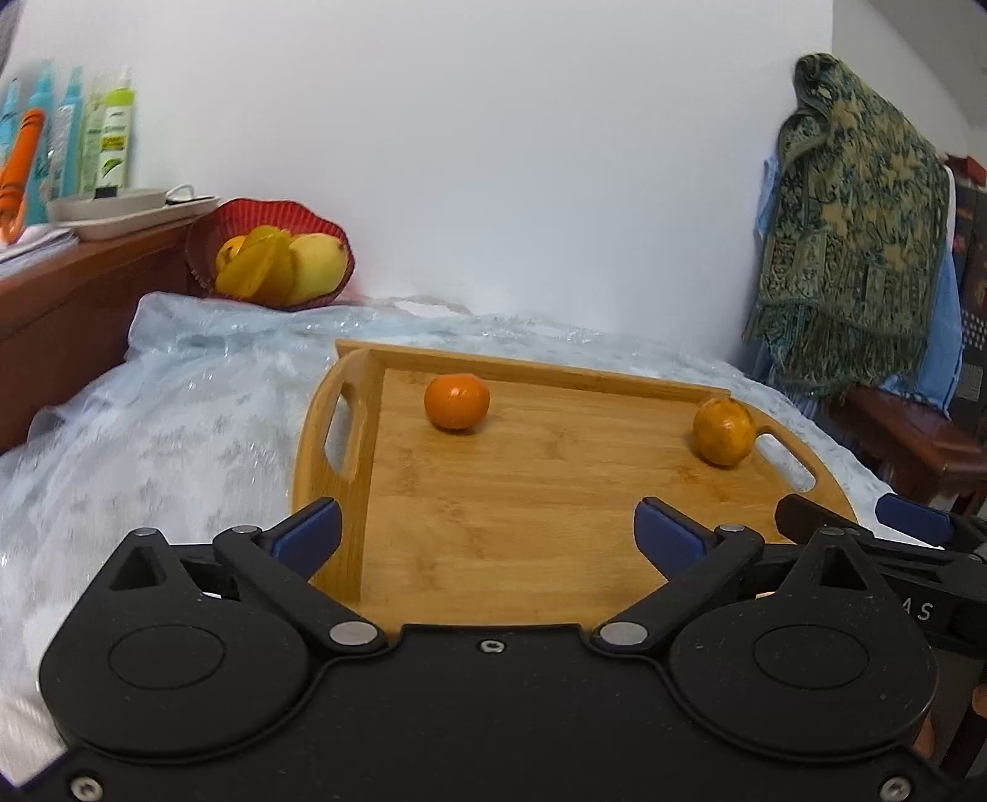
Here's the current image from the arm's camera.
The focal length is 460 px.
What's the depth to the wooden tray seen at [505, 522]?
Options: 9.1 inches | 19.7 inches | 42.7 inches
9.1 inches
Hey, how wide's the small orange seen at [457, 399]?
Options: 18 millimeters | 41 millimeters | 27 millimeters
41 millimeters
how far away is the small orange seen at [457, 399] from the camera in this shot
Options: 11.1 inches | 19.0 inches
11.1 inches
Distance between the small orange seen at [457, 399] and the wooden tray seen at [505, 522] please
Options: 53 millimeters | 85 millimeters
85 millimeters
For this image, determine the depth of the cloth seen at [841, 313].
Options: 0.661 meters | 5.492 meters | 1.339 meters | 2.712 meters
0.661 meters
